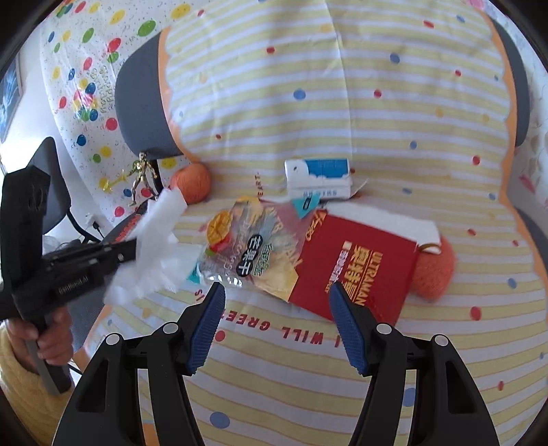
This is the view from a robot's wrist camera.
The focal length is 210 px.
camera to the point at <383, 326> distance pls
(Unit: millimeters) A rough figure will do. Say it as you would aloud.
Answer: Seventy-three millimetres.
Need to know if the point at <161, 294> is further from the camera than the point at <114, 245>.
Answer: Yes.
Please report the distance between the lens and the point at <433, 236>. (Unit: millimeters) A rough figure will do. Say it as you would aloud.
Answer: One hundred fifty-four millimetres.
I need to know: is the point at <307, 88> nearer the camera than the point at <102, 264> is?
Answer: No.
